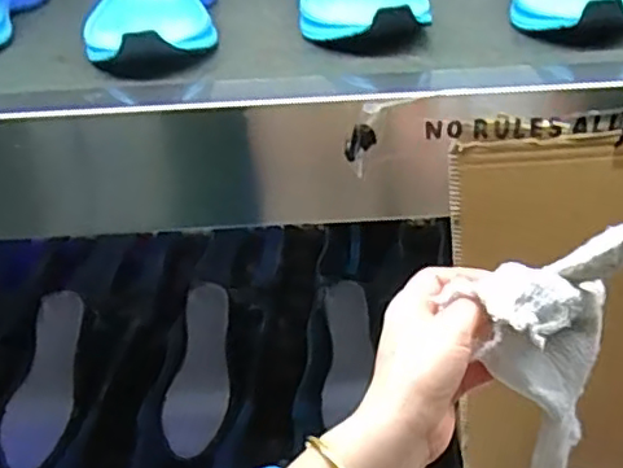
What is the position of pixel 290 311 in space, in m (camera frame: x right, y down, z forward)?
(-0.031, 0.130, 1.197)

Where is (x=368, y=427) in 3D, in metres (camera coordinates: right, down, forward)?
(0.028, 0.093, 0.339)

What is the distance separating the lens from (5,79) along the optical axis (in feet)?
2.03

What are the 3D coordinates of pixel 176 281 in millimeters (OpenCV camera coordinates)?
(-219, 84, 1241)

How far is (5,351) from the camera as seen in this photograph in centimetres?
118.4

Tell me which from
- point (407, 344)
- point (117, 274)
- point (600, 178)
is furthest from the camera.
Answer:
point (117, 274)

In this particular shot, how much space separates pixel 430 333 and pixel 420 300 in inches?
1.41

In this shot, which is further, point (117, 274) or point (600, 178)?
point (117, 274)

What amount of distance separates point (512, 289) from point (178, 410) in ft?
2.02

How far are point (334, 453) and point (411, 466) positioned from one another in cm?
4.4

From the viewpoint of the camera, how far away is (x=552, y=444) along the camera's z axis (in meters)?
0.42

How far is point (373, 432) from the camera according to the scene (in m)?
0.34

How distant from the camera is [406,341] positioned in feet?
1.21

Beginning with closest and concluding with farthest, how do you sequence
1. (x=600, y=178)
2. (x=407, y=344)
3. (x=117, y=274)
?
(x=407, y=344) < (x=600, y=178) < (x=117, y=274)

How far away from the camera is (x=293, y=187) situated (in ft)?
3.08

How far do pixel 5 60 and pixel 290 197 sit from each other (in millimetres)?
382

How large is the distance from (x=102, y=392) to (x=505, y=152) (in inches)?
26.97

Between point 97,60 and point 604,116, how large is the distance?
372 millimetres

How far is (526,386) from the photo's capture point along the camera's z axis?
0.38 m

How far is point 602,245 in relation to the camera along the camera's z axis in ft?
1.23

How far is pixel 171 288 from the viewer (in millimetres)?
1235
